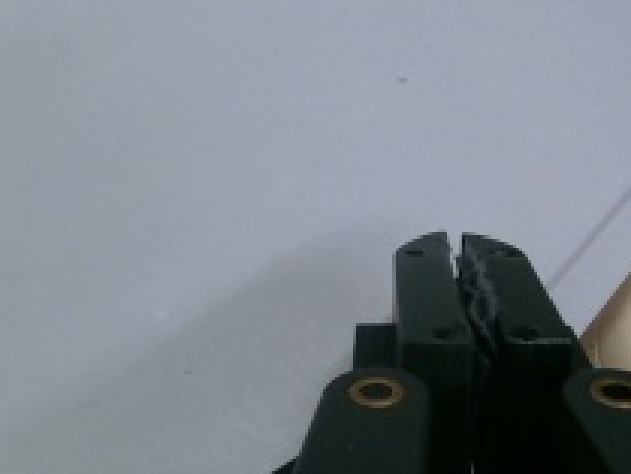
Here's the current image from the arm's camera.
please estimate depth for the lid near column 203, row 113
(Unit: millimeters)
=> approx. 131 millimeters
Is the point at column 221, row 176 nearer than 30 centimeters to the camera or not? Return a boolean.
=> true
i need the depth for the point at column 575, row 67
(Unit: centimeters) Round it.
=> approx. 15 centimeters
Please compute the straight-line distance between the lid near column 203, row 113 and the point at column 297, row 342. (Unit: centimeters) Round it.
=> approx. 5 centimeters
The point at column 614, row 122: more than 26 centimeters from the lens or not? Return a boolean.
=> false
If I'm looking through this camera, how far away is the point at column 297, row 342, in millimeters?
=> approx. 110 millimeters
